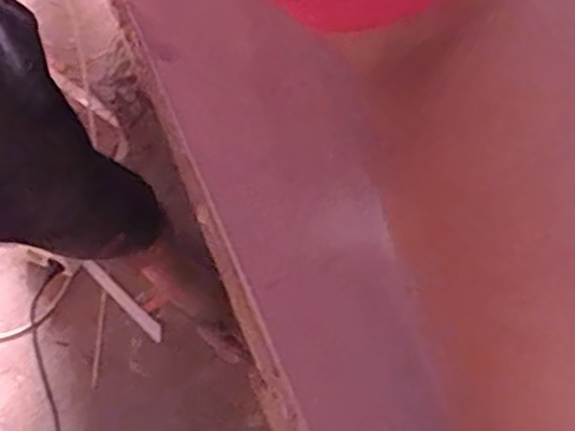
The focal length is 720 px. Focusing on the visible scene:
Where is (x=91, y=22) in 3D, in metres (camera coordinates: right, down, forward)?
(-0.417, -0.413, 1.521)

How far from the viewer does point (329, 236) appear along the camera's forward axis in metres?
0.40

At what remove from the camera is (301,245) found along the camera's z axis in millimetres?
400

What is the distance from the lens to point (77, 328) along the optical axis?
125.7 cm

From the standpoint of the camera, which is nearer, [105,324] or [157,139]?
[105,324]

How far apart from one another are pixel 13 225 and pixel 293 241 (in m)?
0.44

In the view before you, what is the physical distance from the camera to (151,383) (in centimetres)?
122.0

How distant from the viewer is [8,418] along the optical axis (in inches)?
46.86

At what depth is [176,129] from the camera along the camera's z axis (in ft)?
1.40

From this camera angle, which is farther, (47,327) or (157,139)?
(157,139)

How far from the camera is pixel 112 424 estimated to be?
1.19 metres

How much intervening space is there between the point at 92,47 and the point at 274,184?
1.20m

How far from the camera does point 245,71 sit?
434 millimetres

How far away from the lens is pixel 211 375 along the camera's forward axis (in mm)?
1214

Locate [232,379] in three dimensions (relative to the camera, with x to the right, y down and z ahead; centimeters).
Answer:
(-9.2, 27.5, 120.7)

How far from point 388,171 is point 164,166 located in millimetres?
1009

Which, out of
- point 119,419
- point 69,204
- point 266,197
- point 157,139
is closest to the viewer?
point 266,197

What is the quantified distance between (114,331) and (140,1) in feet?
2.92

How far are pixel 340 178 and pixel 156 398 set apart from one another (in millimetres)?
895

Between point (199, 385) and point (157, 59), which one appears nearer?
point (157, 59)

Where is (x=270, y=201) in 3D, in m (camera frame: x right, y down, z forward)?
(-0.010, -0.008, 0.409)

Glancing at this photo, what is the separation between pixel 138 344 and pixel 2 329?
24.7 centimetres

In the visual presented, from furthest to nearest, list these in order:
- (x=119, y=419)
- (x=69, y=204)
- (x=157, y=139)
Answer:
(x=157, y=139) > (x=119, y=419) > (x=69, y=204)
